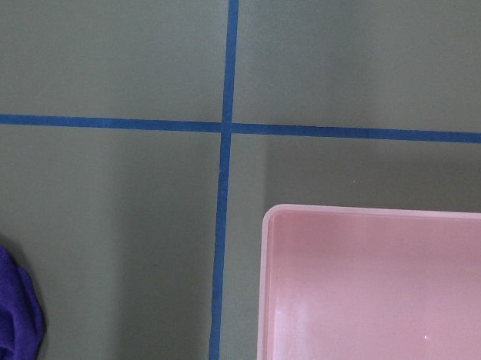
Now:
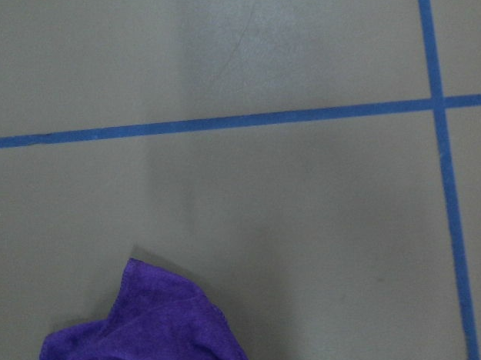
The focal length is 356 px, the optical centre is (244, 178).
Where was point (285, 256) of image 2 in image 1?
[83, 236]
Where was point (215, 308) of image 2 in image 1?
[19, 269]
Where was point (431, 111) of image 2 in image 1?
[220, 133]
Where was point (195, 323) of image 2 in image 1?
out of view
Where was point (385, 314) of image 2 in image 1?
[154, 292]
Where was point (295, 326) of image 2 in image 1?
[83, 292]
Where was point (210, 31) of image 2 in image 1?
[51, 39]
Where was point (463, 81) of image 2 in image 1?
[250, 112]
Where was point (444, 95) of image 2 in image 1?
[232, 121]
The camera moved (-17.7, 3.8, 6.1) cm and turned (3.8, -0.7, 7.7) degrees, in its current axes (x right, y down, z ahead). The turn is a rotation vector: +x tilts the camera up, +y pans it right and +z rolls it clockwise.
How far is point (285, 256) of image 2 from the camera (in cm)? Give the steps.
In image 1: (83, 236)
Lens distortion: small
Corrected for the turn = (83, 236) rotated by (-3.8, 0.7, -7.7) degrees = (97, 281)
Parallax in x = 97 − 285 = -188 px
Pixels from centre = 97 − 244 = -147 px
Depth = (focal length × move right − pixels from centre × move ahead) / parallax = (356 × (-17.7) − (-147) × 6.1) / (-188) = (-6301.2 − (-896.7)) / (-188) = -5404.5 / (-188) = 28.7 cm
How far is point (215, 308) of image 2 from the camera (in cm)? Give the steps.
In image 1: (19, 269)
Lens distortion: small
Corrected for the turn = (19, 269) rotated by (-3.8, 0.7, -7.7) degrees = (36, 324)
Parallax in x = 36 − 215 = -179 px
Pixels from centre = 36 − 244 = -208 px
Depth = (focal length × move right − pixels from centre × move ahead) / parallax = (356 × (-17.7) − (-208) × 6.1) / (-179) = (-6301.2 − (-1268.8)) / (-179) = -5032.4 / (-179) = 28.1 cm
